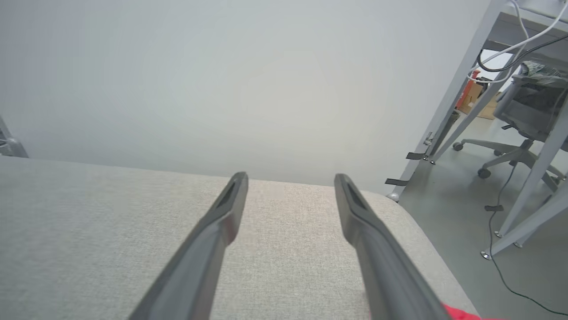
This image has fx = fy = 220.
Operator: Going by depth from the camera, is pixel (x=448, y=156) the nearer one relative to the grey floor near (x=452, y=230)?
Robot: no
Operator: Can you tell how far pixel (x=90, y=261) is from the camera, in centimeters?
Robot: roughly 22.6 cm
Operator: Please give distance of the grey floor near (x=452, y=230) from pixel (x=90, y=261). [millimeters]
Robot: roughly 1261 mm
